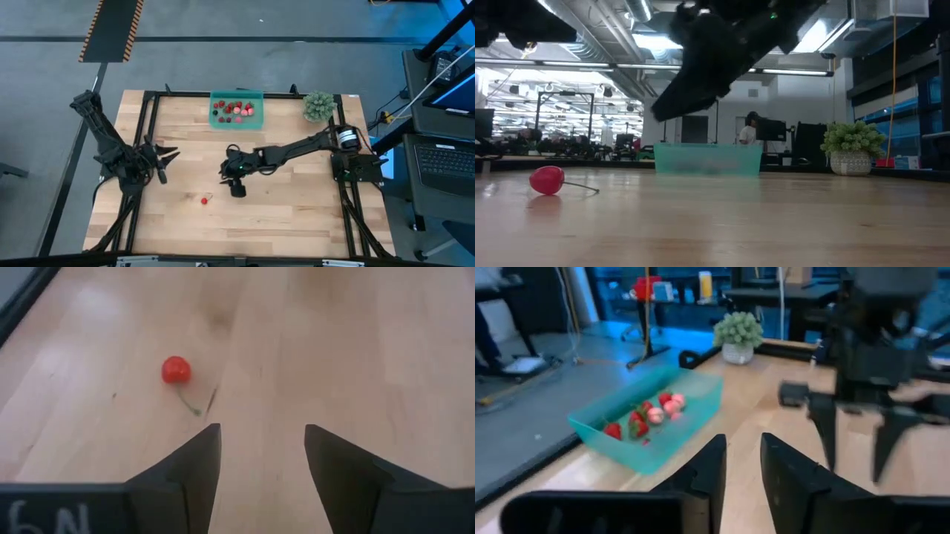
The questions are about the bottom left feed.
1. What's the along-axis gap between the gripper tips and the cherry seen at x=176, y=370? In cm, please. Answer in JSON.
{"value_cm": 10.8}
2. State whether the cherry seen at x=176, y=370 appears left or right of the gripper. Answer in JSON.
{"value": "left"}
